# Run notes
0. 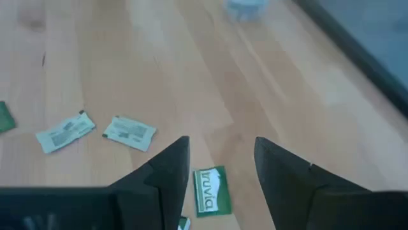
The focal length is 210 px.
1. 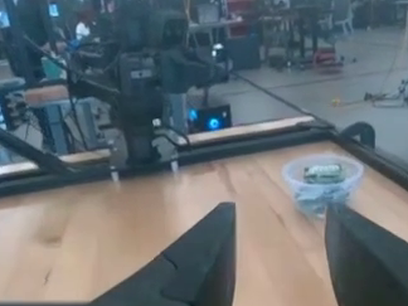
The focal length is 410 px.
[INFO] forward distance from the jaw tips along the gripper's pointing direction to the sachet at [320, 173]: 40.9 cm
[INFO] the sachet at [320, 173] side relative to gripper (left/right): right
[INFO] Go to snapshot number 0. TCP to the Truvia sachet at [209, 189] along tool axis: 9.3 cm
